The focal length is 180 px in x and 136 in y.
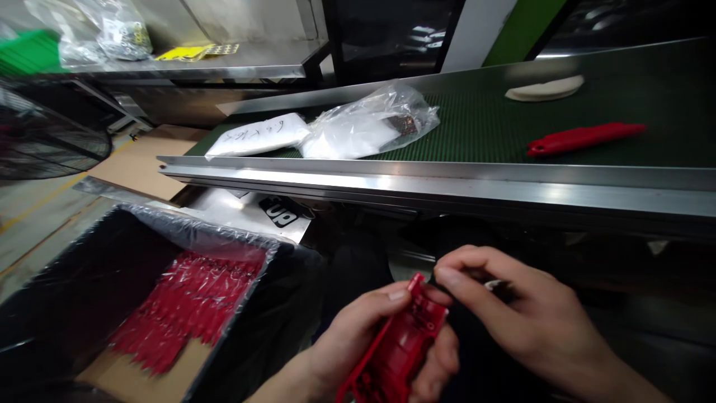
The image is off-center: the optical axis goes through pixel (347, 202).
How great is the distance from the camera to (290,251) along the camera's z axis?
1.268ft

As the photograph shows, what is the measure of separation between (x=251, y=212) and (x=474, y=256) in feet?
2.180

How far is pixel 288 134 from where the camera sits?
1.289 feet

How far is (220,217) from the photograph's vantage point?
64.0 centimetres

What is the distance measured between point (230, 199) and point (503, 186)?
785mm

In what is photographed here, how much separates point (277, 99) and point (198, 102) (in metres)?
0.415

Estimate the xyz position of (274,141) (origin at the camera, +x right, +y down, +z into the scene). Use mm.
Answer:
(-158, -175, 387)

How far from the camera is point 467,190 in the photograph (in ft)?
0.779

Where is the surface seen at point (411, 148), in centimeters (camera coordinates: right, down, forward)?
(11.5, -12.9, 32.1)

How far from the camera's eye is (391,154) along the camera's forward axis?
322mm

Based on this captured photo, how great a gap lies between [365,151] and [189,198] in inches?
29.45

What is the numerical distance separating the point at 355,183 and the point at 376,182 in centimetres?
3.2

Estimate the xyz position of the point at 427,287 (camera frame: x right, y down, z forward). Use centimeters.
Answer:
(7.2, 10.2, 16.1)

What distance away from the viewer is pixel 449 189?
24.5 cm

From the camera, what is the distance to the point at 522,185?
221mm

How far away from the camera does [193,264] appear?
1.966 ft

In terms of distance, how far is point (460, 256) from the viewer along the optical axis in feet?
0.460
